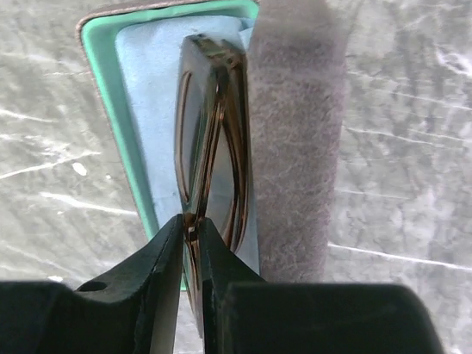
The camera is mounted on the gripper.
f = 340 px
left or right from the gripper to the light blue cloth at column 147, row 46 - left
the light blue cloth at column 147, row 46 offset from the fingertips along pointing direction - 4.8 cm
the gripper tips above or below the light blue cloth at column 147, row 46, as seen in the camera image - below
